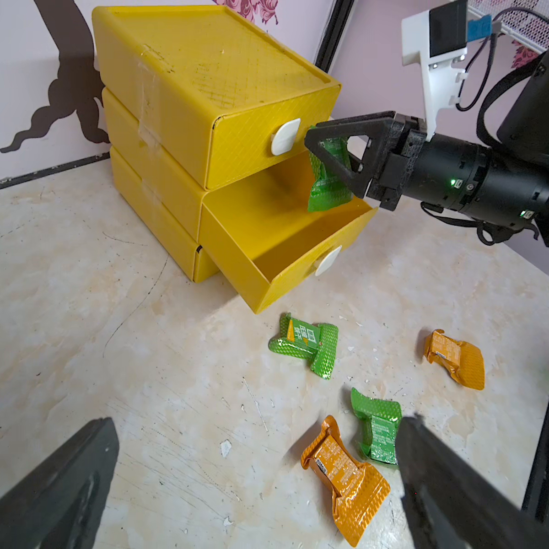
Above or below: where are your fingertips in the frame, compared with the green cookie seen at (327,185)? Below
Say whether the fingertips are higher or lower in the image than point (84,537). Higher
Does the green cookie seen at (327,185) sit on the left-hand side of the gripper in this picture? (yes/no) No
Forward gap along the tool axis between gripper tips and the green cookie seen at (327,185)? Approximately 25 cm
